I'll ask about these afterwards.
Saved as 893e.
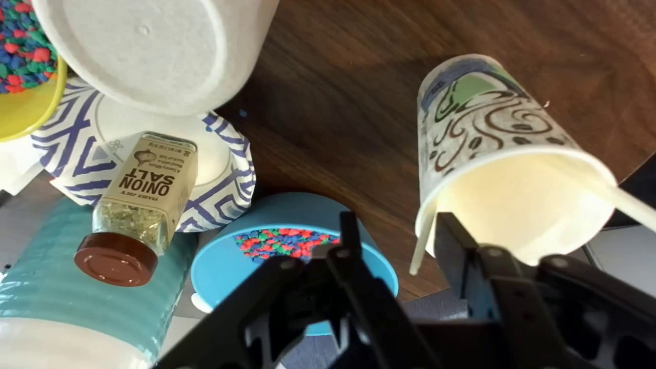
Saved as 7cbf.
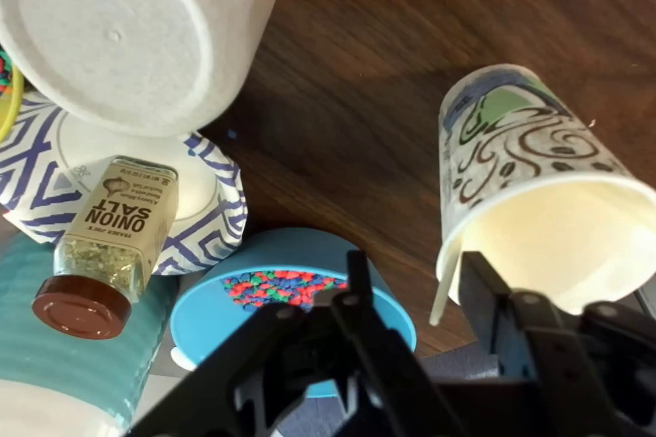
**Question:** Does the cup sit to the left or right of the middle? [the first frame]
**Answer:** right

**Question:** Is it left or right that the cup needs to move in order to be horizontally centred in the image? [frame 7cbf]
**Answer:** left

